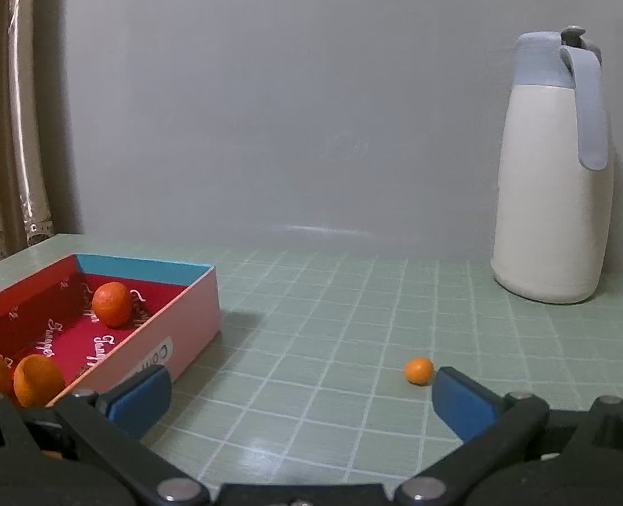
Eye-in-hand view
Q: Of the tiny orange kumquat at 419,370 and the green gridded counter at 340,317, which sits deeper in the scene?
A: I think the green gridded counter.
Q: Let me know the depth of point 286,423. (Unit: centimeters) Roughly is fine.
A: It's about 24 centimeters away.
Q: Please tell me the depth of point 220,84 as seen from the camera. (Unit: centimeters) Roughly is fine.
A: Roughly 56 centimeters from the viewpoint.
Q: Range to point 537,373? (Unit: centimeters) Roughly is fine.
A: Maybe 27 centimeters.
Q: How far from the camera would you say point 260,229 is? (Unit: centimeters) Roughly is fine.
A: Roughly 60 centimeters from the viewpoint.
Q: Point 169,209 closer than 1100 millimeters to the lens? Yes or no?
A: Yes
